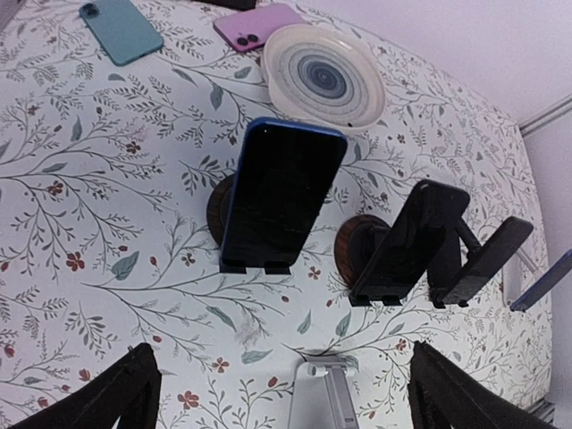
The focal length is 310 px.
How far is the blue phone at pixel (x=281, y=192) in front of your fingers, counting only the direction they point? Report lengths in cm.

14.4 centimeters.

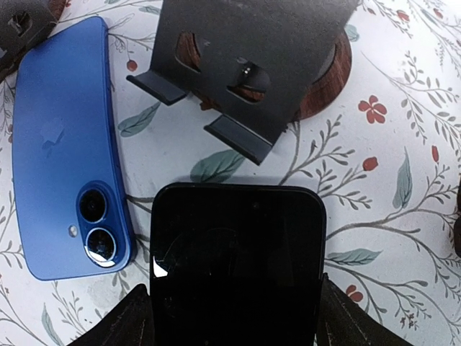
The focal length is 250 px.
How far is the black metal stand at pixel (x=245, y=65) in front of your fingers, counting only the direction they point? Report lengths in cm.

3.2 centimeters.

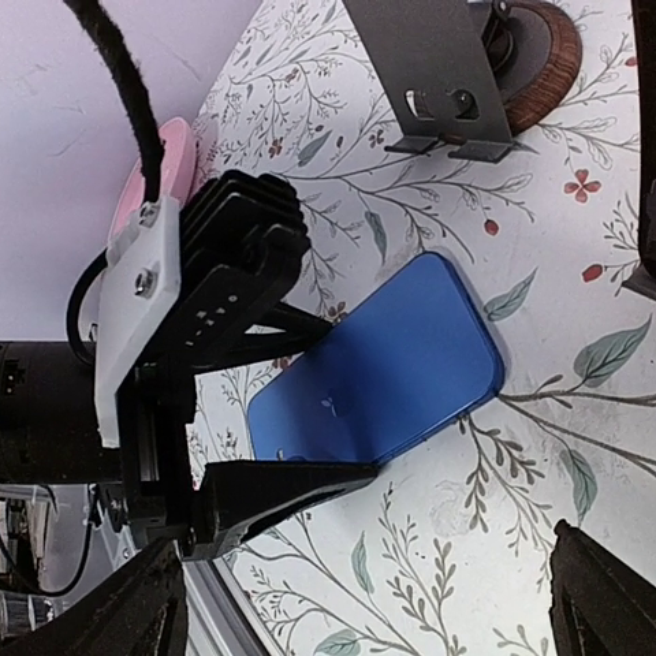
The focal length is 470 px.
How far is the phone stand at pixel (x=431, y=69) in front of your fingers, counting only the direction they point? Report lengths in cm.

14.3 centimeters.

